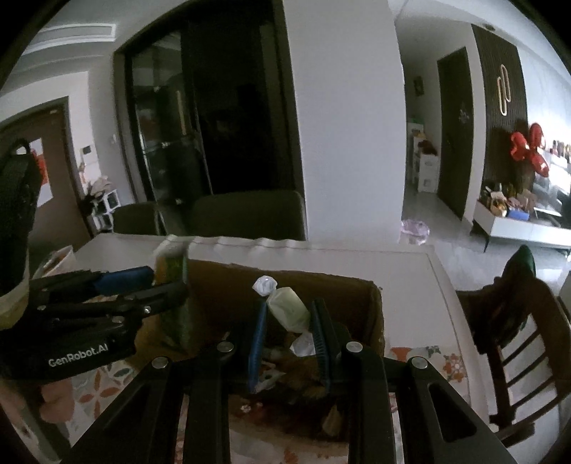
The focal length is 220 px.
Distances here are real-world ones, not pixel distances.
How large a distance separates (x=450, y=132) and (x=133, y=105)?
355.5cm

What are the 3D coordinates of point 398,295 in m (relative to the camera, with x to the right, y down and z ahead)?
(0.199, 0.091, 0.360)

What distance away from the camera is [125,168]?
4.857ft

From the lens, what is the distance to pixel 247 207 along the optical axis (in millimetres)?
619

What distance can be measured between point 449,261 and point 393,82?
1.434 meters

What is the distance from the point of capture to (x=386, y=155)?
1.055 metres

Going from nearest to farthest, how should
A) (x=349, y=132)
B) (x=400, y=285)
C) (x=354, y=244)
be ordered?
(x=400, y=285), (x=354, y=244), (x=349, y=132)

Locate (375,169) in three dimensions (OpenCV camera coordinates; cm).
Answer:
(48.4, -42.5, 111.4)

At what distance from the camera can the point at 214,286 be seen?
0.255 metres

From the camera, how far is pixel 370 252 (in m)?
0.485

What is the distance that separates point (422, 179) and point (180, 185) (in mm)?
3131

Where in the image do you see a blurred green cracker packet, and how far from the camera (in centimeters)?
[175, 264], 16.4 centimeters

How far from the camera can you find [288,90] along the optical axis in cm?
97.4

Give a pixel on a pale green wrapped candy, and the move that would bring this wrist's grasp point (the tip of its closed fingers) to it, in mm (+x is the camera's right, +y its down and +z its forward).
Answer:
(286, 309), offset (-3, -2, -14)

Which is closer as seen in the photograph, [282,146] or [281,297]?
[281,297]

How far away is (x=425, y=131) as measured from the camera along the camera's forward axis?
2.738m

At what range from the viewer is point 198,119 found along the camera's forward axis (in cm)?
127.0

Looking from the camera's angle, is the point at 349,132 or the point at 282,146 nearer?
the point at 349,132

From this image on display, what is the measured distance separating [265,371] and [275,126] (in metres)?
1.362
